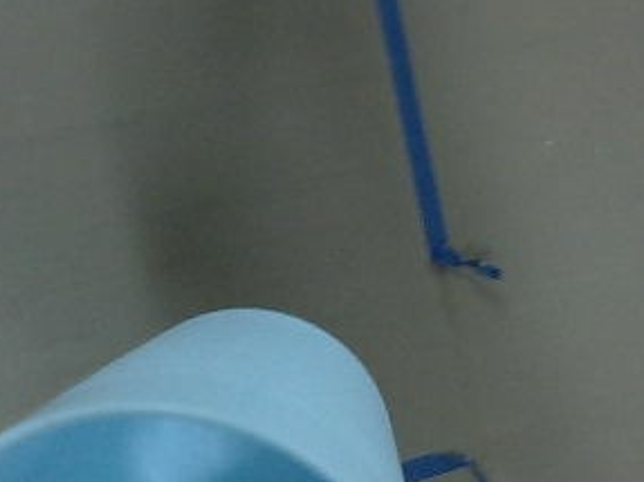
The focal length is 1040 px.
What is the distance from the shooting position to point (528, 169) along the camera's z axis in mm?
466

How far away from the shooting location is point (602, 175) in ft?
1.552

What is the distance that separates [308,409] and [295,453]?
2.5 cm

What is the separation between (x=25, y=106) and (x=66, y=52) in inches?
1.08

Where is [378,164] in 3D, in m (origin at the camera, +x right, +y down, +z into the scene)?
(0.024, -0.033, 0.451)

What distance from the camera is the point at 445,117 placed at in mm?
458

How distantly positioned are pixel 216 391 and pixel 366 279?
11.56 inches

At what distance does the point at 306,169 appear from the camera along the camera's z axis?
444 millimetres

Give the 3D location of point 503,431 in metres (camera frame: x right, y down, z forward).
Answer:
(0.080, 0.084, 0.457)

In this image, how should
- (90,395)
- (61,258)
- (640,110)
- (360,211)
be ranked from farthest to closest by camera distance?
(640,110)
(360,211)
(61,258)
(90,395)

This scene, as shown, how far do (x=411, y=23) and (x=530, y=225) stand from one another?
0.342 feet

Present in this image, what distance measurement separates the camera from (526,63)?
468 mm

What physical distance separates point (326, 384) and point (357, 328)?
256 millimetres

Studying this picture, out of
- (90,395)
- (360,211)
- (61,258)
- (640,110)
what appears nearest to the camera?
(90,395)

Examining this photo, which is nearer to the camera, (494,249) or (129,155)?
(129,155)

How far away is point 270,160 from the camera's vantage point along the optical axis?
17.35 inches

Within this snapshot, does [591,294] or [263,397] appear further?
[591,294]

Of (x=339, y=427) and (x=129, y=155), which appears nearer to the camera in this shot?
(x=339, y=427)

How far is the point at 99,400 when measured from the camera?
5.94 inches

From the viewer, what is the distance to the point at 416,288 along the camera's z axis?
1.482ft

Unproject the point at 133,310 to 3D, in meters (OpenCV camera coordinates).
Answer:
(-0.077, 0.028, 0.426)

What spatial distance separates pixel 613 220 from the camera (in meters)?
0.474
